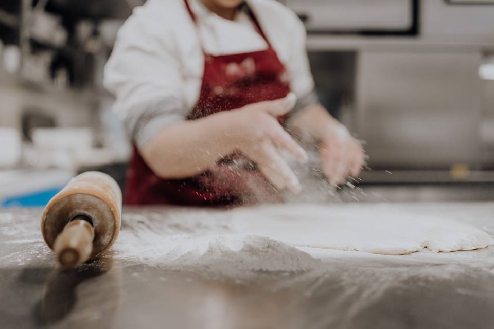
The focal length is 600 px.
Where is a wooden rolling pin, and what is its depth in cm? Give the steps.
Pixel: (83, 218)
Opposite edges: (58, 261), (107, 175)
Span in pixels = √((107 − 58)² + (261 − 175)²) = 99 px
Actual span ≈ 9.0 cm
Depth = focal length × actual span / span in pixels = 600 × 9.0 / 99 = 54.5 cm
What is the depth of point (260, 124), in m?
0.640
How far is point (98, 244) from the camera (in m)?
0.554
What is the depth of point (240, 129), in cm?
66.0
